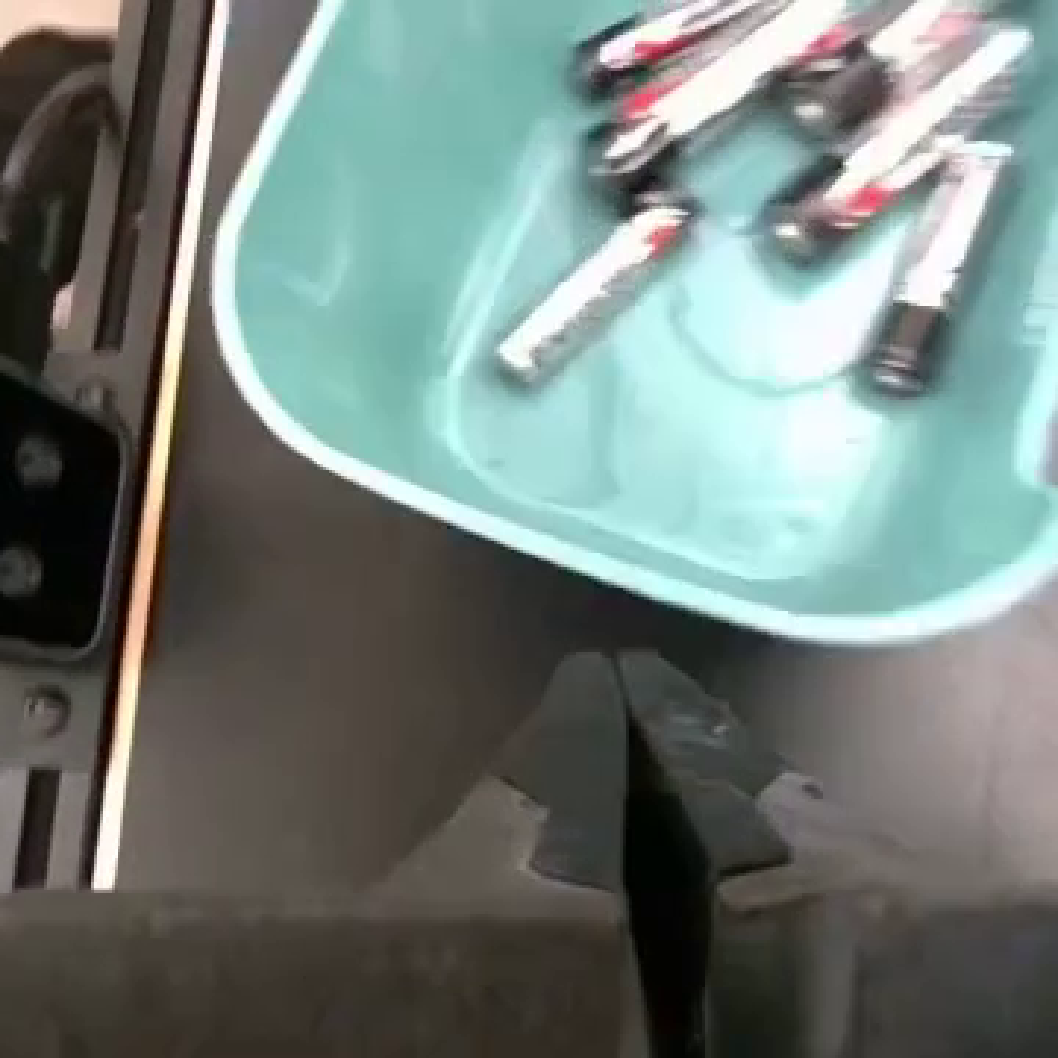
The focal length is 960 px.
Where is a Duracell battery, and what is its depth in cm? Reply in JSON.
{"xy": [953, 224], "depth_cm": 15.6}
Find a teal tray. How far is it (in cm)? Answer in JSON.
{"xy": [836, 515], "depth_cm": 15.5}
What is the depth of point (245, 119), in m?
0.200
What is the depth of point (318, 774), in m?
0.165
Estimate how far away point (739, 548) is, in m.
0.157
